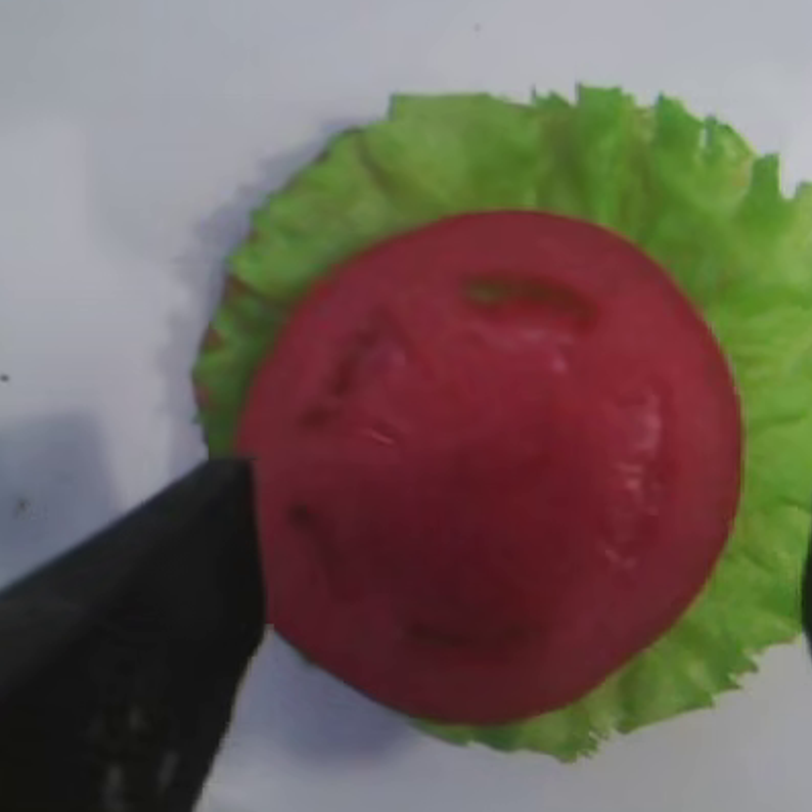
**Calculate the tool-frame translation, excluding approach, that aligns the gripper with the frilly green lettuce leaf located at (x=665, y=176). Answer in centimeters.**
2.2 right, then 3.1 up

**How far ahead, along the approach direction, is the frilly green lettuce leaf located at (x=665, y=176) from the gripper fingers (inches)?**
2.3

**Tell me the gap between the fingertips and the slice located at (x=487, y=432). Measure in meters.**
0.030

